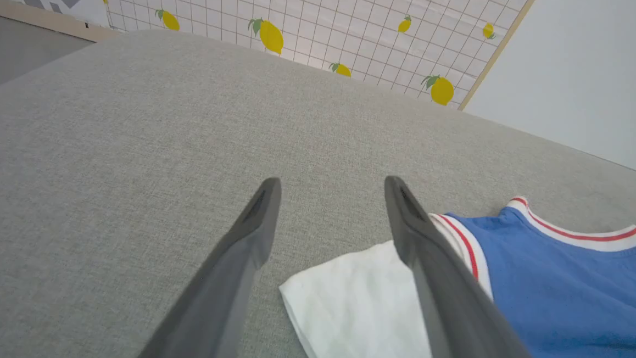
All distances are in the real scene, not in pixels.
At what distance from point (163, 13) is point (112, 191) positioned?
0.915 m

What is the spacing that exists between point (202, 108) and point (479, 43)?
2.746 feet

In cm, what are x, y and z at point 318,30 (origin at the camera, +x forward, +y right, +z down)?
(79.4, 0.2, -45.6)

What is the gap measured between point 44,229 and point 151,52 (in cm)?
24.8

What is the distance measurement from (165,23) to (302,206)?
956 mm

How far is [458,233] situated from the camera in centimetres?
18.7

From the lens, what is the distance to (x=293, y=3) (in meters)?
0.753

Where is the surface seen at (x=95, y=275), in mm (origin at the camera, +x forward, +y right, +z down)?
(143, -120, 53)

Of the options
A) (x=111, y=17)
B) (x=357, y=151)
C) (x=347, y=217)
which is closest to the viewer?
(x=347, y=217)

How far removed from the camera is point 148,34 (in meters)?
0.361

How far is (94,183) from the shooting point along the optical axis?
17.8cm

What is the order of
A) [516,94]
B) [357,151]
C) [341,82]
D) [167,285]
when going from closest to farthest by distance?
[167,285]
[357,151]
[341,82]
[516,94]

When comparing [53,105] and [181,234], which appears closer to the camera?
[181,234]

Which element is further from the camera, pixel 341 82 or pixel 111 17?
pixel 111 17

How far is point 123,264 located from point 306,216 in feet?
0.368

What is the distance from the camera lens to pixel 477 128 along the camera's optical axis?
14.29 inches

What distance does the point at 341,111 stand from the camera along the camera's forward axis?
0.300 meters

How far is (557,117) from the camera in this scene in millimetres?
1029

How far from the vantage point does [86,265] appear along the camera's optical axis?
0.145m

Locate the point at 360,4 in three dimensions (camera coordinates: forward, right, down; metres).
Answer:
(0.728, 0.119, -0.496)

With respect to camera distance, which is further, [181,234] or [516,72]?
[516,72]

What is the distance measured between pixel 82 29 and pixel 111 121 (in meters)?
1.064

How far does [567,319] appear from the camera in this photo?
16.4 cm
